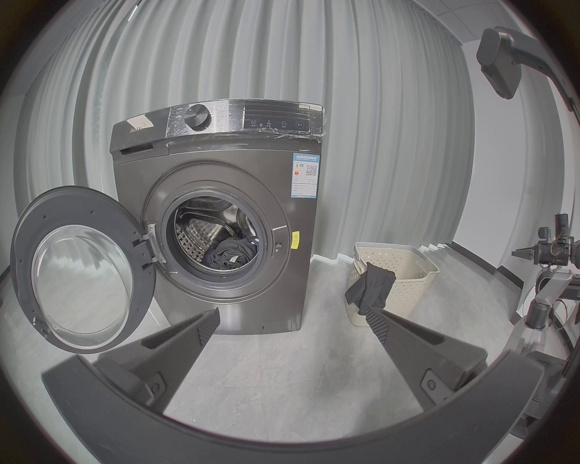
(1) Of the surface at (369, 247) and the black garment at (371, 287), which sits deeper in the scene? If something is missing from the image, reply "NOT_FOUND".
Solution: the surface at (369, 247)
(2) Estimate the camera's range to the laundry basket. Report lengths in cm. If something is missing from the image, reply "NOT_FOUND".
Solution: 70.8 cm
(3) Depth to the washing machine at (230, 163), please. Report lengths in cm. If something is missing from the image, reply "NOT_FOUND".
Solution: 33.8 cm
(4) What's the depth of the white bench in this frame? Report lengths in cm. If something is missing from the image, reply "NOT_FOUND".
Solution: NOT_FOUND
